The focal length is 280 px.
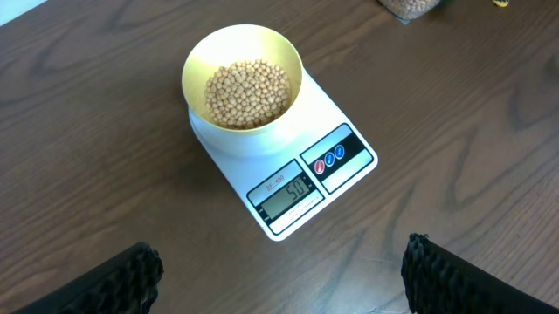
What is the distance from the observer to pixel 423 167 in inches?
13.13

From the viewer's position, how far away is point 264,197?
304 millimetres

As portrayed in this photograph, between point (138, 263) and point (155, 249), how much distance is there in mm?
253

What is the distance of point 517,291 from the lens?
60 millimetres

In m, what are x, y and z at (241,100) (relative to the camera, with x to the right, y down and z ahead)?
(-0.042, -0.061, 0.303)

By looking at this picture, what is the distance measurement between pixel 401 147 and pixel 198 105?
23.8 centimetres

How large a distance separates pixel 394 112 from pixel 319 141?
0.366ft

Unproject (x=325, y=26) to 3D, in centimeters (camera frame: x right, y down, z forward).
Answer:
(6.2, -18.3, 39.4)

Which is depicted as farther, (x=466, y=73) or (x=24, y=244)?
(x=466, y=73)

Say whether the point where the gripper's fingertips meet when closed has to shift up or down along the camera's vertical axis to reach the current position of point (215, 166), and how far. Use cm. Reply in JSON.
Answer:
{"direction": "up", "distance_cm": 2.3}

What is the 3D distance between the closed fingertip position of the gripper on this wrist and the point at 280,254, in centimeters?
22.3

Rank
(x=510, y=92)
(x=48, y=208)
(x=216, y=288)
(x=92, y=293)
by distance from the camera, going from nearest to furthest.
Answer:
(x=92, y=293)
(x=216, y=288)
(x=48, y=208)
(x=510, y=92)

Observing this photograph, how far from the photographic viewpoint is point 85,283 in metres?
0.065

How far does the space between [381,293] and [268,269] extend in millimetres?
120

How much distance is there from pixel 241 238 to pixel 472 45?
0.396 meters

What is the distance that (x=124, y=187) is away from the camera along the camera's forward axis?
0.330 m

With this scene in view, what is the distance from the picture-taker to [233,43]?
0.305m

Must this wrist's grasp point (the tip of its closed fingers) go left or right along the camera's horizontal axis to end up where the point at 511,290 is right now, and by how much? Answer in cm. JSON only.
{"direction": "right", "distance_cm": 5.1}

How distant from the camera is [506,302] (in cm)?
5.7

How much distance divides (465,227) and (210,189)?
290 millimetres

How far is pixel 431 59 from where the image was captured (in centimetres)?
37.7

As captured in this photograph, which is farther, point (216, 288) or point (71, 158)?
point (71, 158)

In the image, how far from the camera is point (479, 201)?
0.321 m

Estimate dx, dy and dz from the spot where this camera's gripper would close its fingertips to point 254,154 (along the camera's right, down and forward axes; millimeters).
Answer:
(-28, -37, 214)

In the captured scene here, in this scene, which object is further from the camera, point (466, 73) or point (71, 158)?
point (466, 73)

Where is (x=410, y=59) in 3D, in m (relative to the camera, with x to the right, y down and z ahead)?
(0.172, -0.131, 0.377)

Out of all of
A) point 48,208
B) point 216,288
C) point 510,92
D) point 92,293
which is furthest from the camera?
point 510,92
